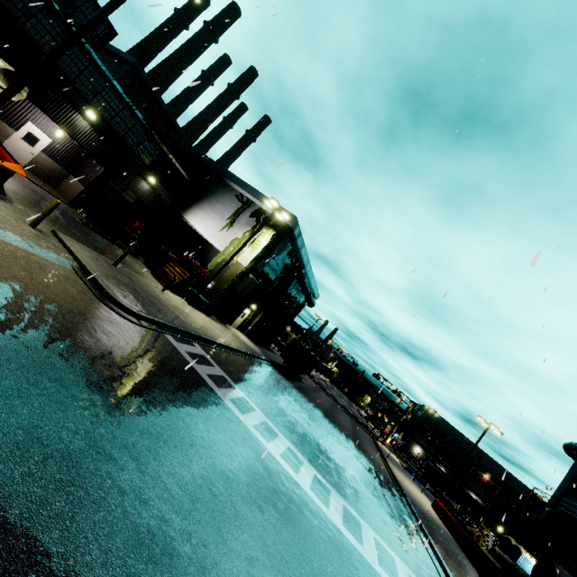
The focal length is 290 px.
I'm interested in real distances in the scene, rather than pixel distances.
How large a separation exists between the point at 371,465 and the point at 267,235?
2068 centimetres

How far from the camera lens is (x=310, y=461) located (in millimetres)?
12398

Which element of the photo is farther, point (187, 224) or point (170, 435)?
point (187, 224)

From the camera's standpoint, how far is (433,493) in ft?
135

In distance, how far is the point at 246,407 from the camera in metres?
12.1

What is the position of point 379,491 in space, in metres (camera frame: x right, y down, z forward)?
(5.47, 12.27, 17.41)

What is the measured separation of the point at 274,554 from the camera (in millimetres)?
5664

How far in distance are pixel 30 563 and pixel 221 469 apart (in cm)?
431

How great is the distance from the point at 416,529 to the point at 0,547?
20256 mm

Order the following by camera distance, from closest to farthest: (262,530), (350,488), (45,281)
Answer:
(262,530) → (45,281) → (350,488)

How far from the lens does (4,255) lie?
7.62m

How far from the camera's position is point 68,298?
8273 millimetres

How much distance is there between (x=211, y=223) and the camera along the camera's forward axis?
25766 mm

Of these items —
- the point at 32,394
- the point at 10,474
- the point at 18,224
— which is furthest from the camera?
the point at 18,224

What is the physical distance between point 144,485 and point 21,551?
1.95 m

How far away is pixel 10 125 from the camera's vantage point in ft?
55.0

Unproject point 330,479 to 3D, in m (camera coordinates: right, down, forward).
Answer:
(1.79, 8.16, 12.35)

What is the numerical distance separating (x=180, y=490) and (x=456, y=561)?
19219 millimetres

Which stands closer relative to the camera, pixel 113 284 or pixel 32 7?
pixel 113 284

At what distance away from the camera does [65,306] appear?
772 cm

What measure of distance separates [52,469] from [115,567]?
1464 mm

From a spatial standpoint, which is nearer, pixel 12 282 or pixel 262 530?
pixel 262 530

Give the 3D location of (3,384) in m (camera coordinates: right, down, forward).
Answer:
(-4.27, 1.44, 4.32)
